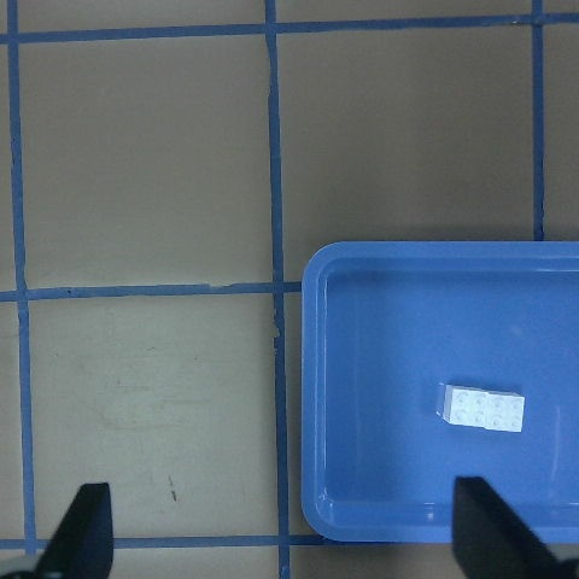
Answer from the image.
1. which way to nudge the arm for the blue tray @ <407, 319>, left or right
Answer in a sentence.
I'd say right.
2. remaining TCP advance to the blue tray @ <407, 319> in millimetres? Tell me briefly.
361 millimetres from the fingertips.
